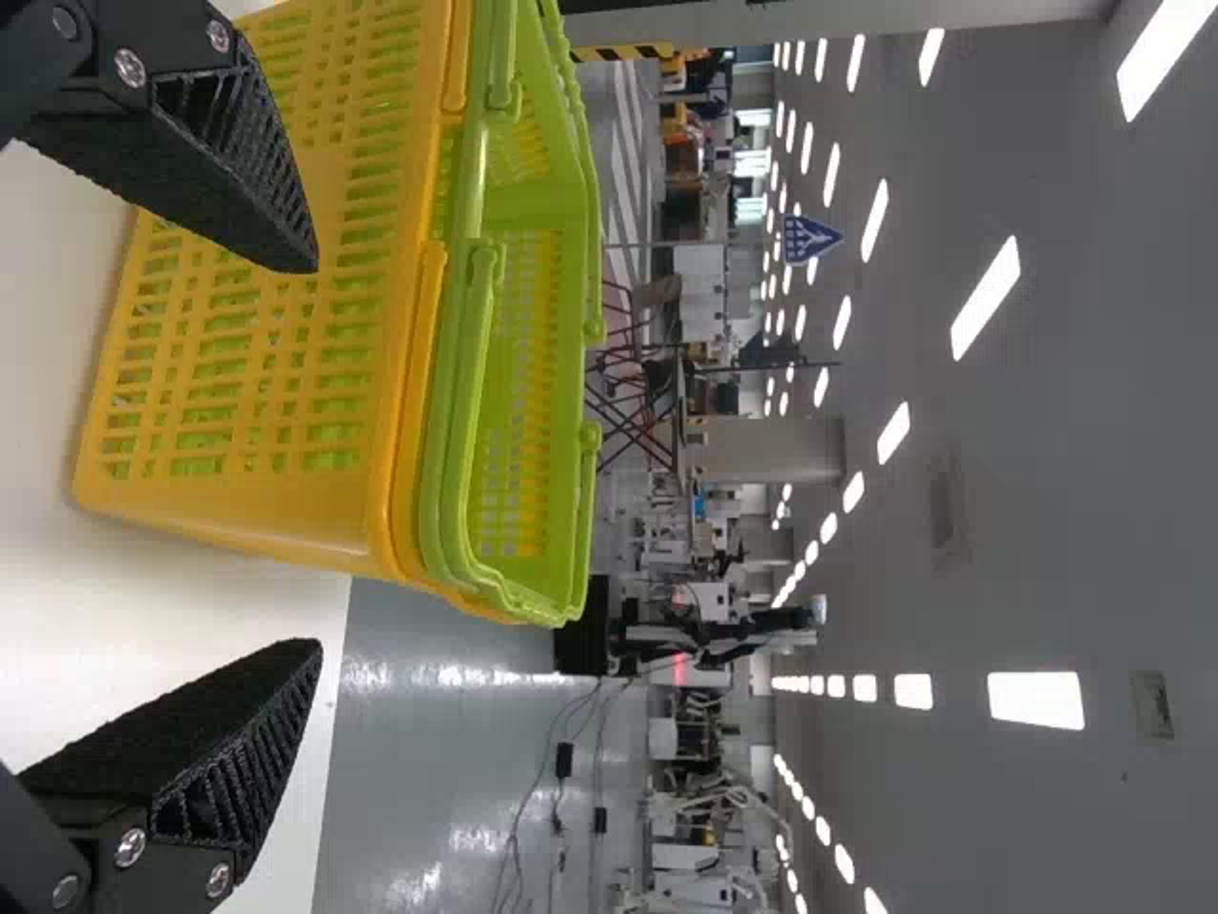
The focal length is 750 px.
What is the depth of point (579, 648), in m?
4.412
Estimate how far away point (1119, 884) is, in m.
3.252
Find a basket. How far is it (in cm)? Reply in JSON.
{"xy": [273, 414], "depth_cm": 32.5}
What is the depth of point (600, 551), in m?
6.049
